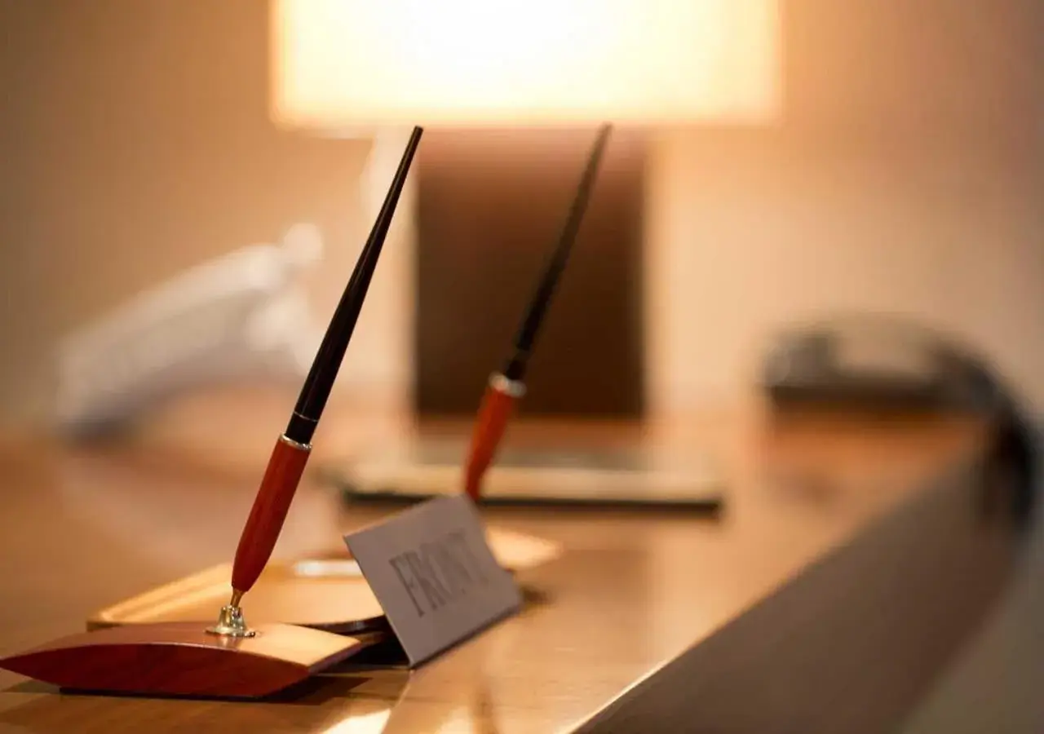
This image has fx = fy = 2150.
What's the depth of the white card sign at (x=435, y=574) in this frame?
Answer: 0.74 m
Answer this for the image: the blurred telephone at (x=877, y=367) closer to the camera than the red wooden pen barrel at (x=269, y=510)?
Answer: no
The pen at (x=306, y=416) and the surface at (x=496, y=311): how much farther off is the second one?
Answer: 0.97 m
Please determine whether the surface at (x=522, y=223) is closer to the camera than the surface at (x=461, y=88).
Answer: no
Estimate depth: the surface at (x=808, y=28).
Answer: 1.70 m
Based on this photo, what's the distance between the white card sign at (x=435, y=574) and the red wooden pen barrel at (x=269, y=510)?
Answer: 0.08 m
